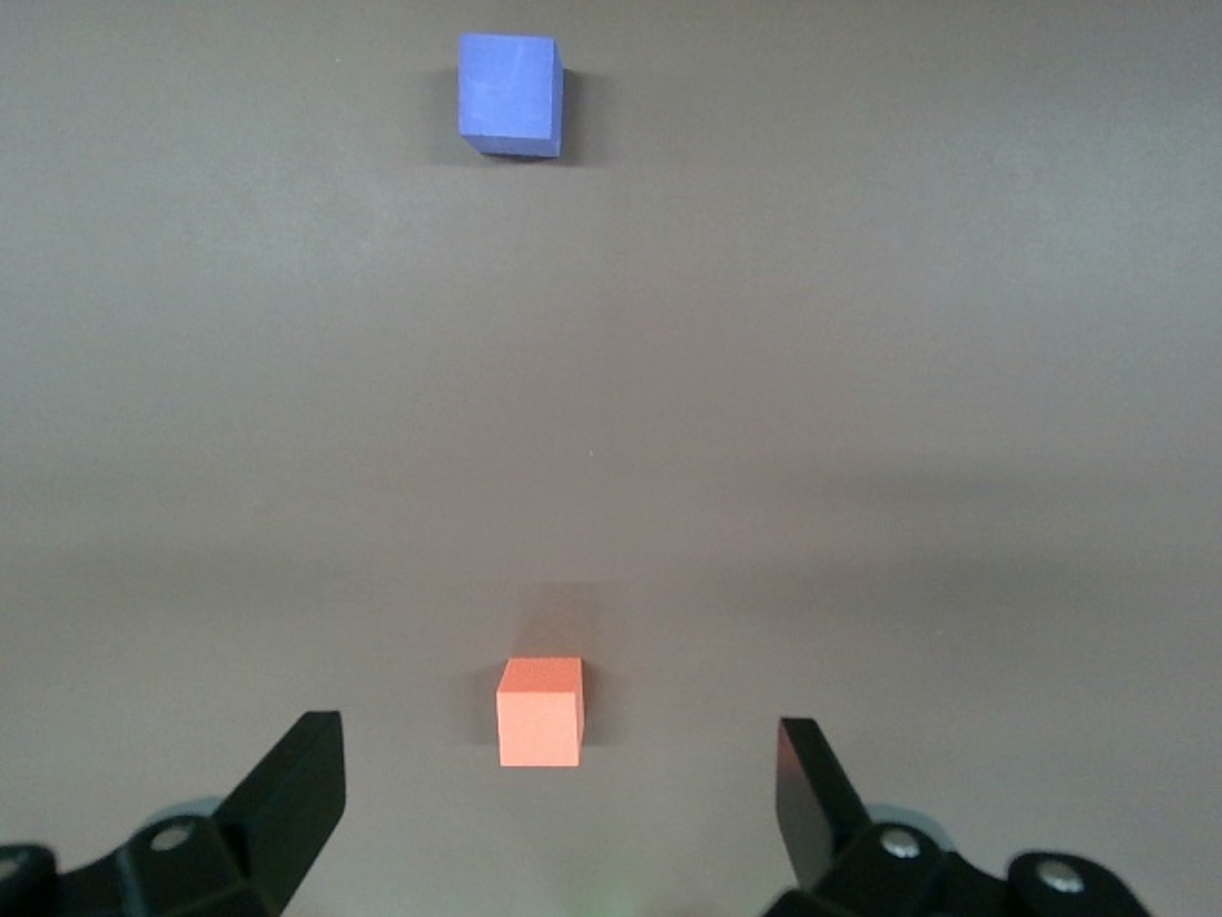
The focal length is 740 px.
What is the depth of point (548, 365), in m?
0.56
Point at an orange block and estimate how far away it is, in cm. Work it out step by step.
Pixel: (543, 711)
Opposite edges: (539, 658), (539, 767)
Size in the image = 767 − 658 = 109 px
Real size ≈ 8.2 cm
Depth = focal length × real size ÷ size in the image = 740 × 8.2 ÷ 109 = 55.7 cm
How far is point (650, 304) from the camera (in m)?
0.55
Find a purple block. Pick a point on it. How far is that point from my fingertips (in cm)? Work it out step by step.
Where the fingertips would meet: at (567, 730), depth ≈ 16.4 cm
Purple block: at (510, 94), depth ≈ 46.8 cm
Ahead = object depth − fingertip depth = 46.8 − 16.4 = 30.4 cm
Right of the fingertips ≈ -5.6 cm
Down from the fingertips ≈ -29.4 cm
Distance = √(ahead² + right² + down²) = √(30.4² + (-5.6)² + (-29.4)²) = 42.7 cm
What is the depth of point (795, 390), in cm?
55.8
